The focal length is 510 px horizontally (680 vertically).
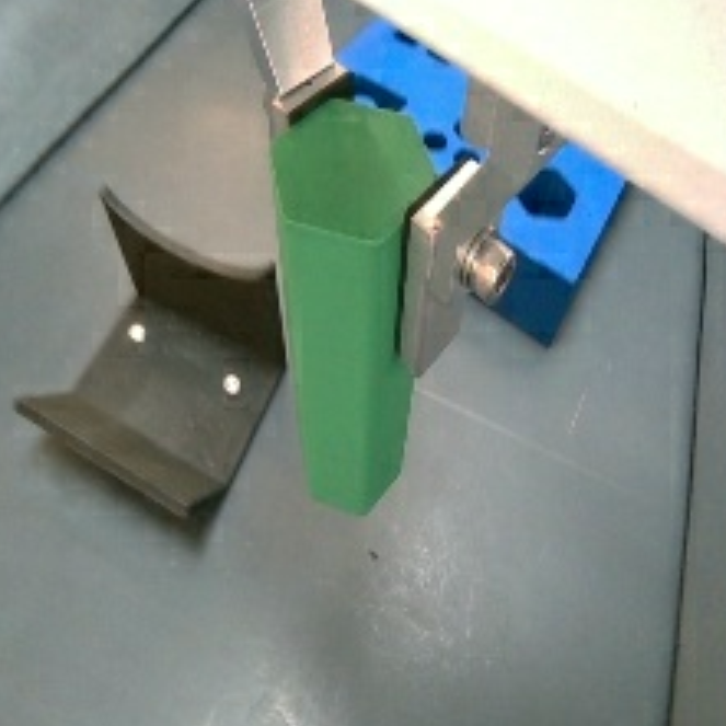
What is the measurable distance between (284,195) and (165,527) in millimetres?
227

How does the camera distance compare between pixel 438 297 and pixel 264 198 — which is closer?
pixel 438 297

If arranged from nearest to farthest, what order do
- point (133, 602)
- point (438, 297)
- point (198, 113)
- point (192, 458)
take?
1. point (438, 297)
2. point (133, 602)
3. point (192, 458)
4. point (198, 113)

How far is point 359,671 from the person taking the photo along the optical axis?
0.261 m

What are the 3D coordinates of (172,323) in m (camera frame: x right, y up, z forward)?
(-0.132, 0.020, 0.349)

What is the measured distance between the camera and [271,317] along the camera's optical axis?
1.002 feet

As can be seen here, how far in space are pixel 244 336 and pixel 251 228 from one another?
0.322 ft

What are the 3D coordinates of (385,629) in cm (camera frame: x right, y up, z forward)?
(1.2, -10.7, 27.1)

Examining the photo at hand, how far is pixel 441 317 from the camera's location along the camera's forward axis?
0.409ft

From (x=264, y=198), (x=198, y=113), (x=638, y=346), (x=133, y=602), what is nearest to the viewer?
(x=133, y=602)

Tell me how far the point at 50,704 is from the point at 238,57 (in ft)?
1.449

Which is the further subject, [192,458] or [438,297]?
[192,458]

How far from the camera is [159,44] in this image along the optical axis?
51.7cm

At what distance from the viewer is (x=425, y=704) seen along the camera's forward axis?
0.836 ft

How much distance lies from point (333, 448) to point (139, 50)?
1.553ft

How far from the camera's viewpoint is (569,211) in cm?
35.7

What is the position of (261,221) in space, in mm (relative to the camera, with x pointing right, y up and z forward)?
(-81, 84, 405)

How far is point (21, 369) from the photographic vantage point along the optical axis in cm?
33.8

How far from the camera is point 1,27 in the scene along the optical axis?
0.421m

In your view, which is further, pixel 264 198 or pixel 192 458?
pixel 264 198

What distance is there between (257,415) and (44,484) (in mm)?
133

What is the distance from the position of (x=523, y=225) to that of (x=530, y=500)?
133 millimetres

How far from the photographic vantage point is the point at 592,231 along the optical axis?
0.336 metres
